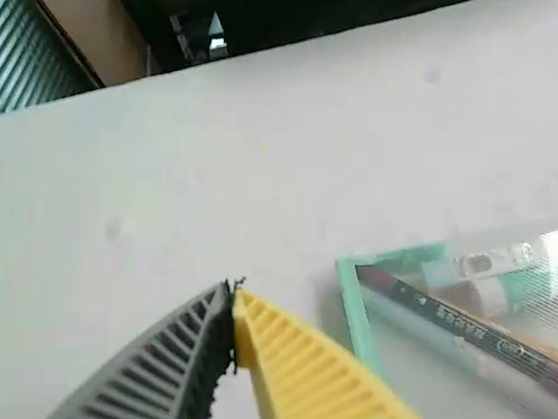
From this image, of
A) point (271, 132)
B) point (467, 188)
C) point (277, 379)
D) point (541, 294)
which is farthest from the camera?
point (271, 132)

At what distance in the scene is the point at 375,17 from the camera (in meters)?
0.64

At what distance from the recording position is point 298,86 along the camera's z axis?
438mm

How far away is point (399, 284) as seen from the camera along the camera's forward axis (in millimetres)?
289

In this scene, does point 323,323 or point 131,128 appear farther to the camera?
point 131,128

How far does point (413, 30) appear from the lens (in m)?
0.46

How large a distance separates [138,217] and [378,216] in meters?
0.17

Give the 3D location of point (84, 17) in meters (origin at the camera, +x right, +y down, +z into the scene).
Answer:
(-0.389, -0.385, 1.006)

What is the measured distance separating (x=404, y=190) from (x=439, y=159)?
0.04 m

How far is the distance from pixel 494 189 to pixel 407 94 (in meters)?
0.12

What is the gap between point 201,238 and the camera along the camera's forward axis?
342mm

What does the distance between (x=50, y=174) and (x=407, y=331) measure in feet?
1.03

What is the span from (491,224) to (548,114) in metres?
0.11

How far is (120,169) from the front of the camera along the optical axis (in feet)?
1.34

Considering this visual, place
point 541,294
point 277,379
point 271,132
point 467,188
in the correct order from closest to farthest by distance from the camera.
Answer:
point 277,379 → point 541,294 → point 467,188 → point 271,132

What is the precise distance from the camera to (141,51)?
50.92 inches

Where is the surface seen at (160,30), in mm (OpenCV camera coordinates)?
(-336, -505, 1425)

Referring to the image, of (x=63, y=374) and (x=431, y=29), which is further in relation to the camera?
(x=431, y=29)

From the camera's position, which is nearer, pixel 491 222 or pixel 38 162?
pixel 491 222

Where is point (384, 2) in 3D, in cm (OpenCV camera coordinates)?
(12.8, -25.2, 62.3)

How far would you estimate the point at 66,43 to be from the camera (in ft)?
3.01

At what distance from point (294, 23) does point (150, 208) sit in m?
0.38

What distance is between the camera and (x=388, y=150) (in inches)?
14.37
